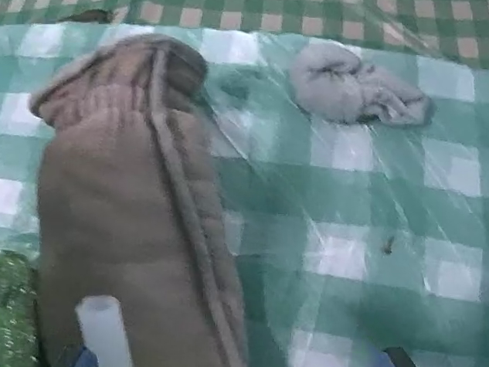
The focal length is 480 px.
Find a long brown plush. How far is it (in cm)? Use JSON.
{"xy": [130, 212], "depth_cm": 20.1}
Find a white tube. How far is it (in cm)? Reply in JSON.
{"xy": [109, 351], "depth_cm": 19.5}
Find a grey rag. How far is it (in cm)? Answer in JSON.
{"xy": [354, 85], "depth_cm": 22.7}
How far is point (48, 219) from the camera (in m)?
0.206
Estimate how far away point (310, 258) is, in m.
0.243
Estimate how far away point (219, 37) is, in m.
0.273
